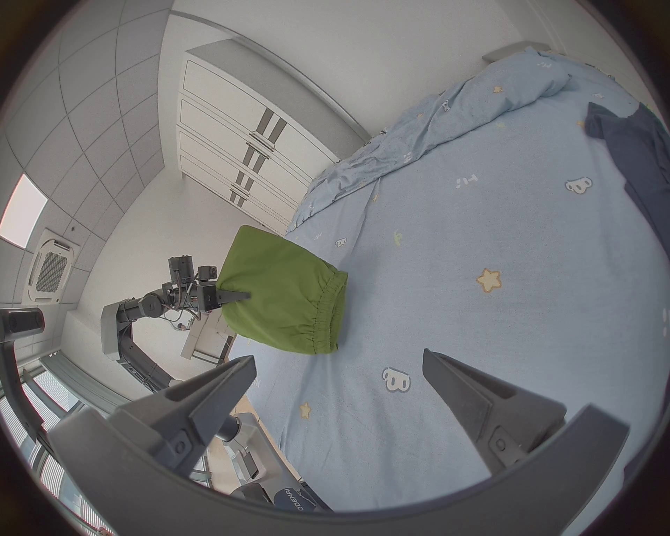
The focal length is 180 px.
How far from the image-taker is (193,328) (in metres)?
2.622

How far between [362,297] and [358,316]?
44 mm

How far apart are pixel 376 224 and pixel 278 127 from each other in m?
1.199

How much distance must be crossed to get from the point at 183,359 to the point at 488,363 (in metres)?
4.055

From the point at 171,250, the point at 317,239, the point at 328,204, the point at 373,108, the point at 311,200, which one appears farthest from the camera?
the point at 171,250

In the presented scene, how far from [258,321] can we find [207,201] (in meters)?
3.765

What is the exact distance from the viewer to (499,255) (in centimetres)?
20.8

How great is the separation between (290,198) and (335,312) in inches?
66.98

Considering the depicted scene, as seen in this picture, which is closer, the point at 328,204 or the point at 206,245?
the point at 328,204

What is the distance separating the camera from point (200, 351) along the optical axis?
106.35 inches

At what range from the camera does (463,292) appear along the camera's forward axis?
0.233 metres

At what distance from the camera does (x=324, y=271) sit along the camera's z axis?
0.386 metres

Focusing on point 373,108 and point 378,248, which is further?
point 373,108

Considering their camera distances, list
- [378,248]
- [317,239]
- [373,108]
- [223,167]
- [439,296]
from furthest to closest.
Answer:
[223,167], [373,108], [317,239], [378,248], [439,296]

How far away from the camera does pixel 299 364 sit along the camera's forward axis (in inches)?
17.14

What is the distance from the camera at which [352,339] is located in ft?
1.159

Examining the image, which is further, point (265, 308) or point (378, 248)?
point (378, 248)

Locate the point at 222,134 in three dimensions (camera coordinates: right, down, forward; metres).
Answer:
(-0.989, -1.179, 1.204)

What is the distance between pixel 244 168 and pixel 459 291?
6.498 feet

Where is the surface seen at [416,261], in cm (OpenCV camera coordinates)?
(15.8, -1.5, 33.0)

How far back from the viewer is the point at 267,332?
318 millimetres

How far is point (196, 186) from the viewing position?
9.267 ft

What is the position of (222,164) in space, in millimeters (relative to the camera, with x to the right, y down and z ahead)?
(-1173, -1097, 1547)
